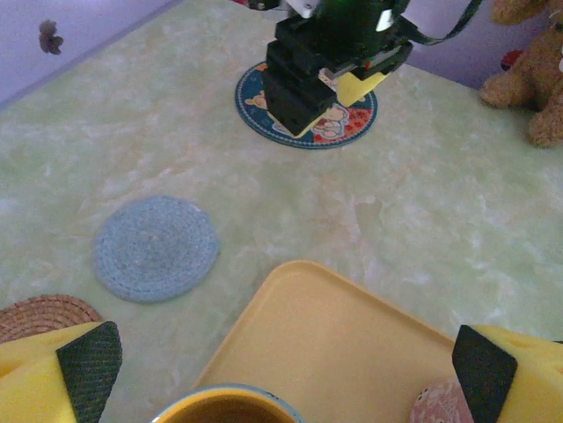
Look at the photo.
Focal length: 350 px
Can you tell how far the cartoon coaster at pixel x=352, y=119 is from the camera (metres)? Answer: Estimated at 0.426 metres.
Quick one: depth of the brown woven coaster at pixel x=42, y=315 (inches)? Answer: The depth is 10.5 inches.
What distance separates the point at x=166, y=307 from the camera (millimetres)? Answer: Roughly 283 millimetres from the viewpoint.
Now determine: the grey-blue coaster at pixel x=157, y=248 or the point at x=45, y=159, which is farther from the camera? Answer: The point at x=45, y=159 is more distant.
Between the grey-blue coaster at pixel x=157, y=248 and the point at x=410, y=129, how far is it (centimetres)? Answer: Roughly 32.4 centimetres.
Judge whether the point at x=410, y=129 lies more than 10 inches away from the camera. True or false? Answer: True
